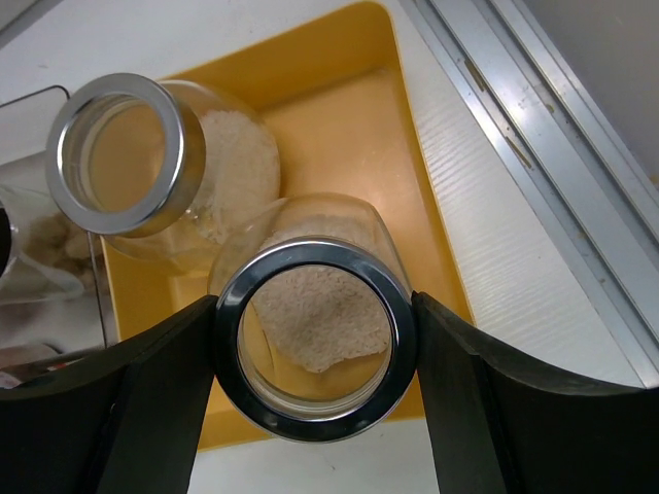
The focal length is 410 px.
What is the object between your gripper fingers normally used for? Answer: It is normally used for storing food or other small items.
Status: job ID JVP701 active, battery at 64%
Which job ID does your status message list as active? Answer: JVP701
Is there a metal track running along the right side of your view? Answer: Yes, there is.
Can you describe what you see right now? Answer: I see two clear jars with metal rims and pale, grainy contents over a yellow tray on a white surface, with one jar between my dark gripper fingers.
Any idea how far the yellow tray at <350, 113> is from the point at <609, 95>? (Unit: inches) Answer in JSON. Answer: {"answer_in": 5.9}
